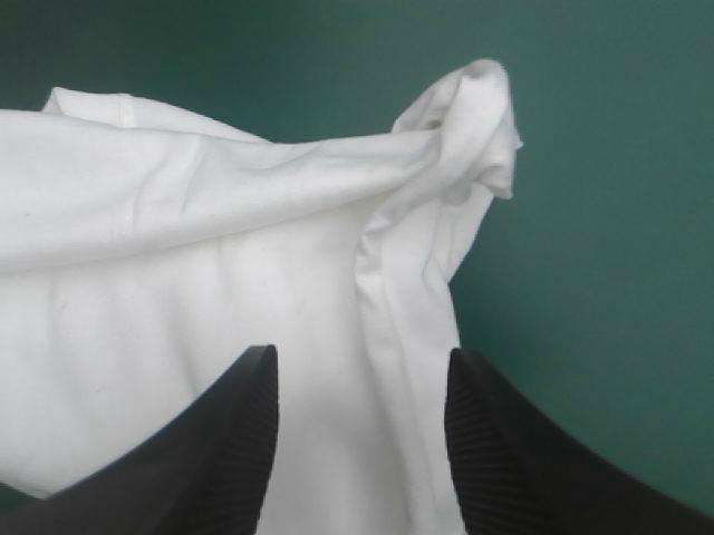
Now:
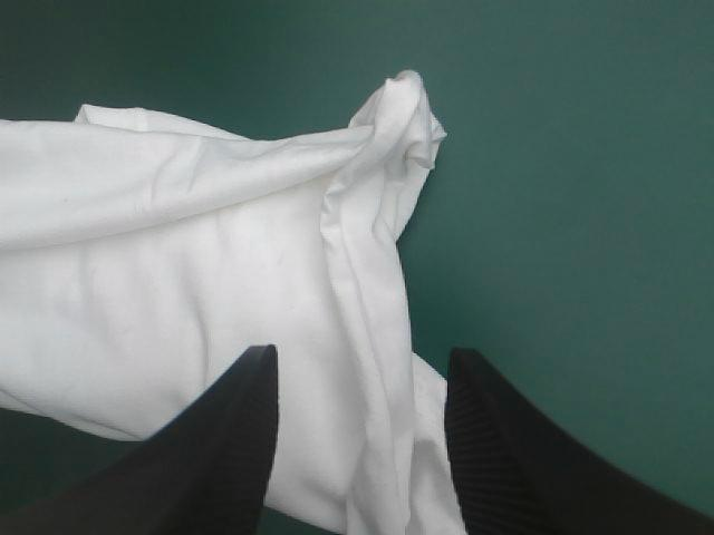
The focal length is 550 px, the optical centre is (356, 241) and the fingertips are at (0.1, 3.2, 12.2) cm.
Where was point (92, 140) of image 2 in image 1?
[62, 138]
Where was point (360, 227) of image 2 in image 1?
[407, 273]
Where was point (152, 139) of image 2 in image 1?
[137, 139]
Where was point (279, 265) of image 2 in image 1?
[298, 315]
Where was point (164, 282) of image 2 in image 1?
[148, 329]
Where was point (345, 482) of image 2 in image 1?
out of view
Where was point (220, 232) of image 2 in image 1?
[222, 266]
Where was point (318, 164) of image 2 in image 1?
[355, 187]
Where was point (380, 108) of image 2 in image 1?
[451, 118]
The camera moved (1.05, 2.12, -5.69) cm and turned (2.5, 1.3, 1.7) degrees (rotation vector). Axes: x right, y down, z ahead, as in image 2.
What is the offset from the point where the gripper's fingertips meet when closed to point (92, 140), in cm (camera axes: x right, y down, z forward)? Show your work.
Same point in image 1: (62, 138)
Lens distortion: small
Corrected for the turn = (62, 138) rotated by (-2.5, -1.3, -1.7) degrees = (45, 170)
Disparity in x = 45 - 92 = -47 px
Pixels from centre = 45 - 356 = -311 px
Depth = (focal length * move right - pixels from centre * move ahead) / disparity = (550 * 1.05 - (-311) * (-5.69)) / (-47) = (577.5 - 1769.59) / (-47) = -1192.09 / (-47) = 25.4 cm
Right of the camera: about -12.0 cm
Down from the camera: about -4.6 cm
From the fingertips = (right, down, depth) - fingertips = (-12.0, -4.6, 25.4) - (0.1, 3.2, 12.2) = (-12.1, -7.8, 13.2) cm
Between the fingers? no
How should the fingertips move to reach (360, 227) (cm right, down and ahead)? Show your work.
Same point in image 1: (407, 273)
Lens distortion: small
Corrected for the turn = (407, 273) rotated by (-2.5, -1.3, -1.7) degrees = (396, 296)
Disparity in y = 296 - 227 = 69 px
Pixels from centre = 296 - 241 = 55 px
Depth = (focal length * move down - pixels from centre * move ahead) / disparity = (550 * 2.12 - 55 * (-5.69)) / 69 = (1166 - (-312.95)) / 69 = 1478.95 / 69 = 21.4 cm
Right of the camera = (x - centre x) * depth / focal length = (360 - 356) * 21.4 / 550 = 0.2 cm
Down from the camera = (y - centre y) * depth / focal length = (227 - 241) * 21.4 / 550 = -0.5 cm
From the fingertips = (right, down, depth) - fingertips = (0.2, -0.5, 21.4) - (0.1, 3.2, 12.2) = (0.1, -3.7, 9.2) cm
Between the fingers? no
